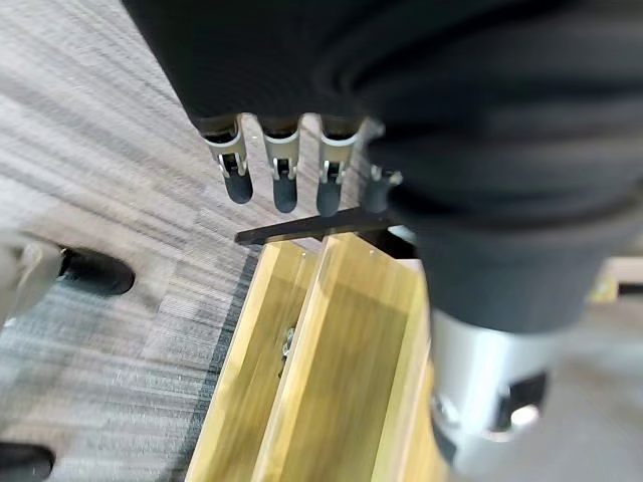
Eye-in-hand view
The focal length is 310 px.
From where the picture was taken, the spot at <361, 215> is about 34.8 centimetres away.
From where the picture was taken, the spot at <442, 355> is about 6.7 centimetres away.
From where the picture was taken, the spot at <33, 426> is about 46.0 centimetres away.
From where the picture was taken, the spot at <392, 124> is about 5.7 centimetres away.
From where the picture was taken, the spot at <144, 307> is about 54.6 centimetres away.
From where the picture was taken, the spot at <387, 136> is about 6.0 centimetres away.
